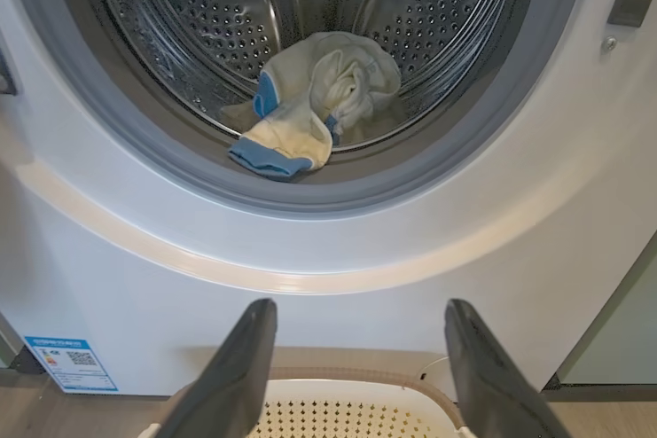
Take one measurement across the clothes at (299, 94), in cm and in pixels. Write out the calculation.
True span ≈ 10.2 cm
Endpoints: (268, 62), (340, 136)
Apparent span = √((340 - 268)² + (136 - 62)²) = 103 px
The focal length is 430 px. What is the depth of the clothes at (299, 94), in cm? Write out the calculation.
Distance = focal length · true span / apparent span = 430 · 10.2 / 103 = 42.6 cm
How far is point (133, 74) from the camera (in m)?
0.318
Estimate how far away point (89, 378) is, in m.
0.509
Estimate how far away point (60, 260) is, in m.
0.371
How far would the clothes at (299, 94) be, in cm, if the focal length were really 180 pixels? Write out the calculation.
Distance = focal length · true span / apparent span = 180 · 10.2 / 103 = 17.8 cm
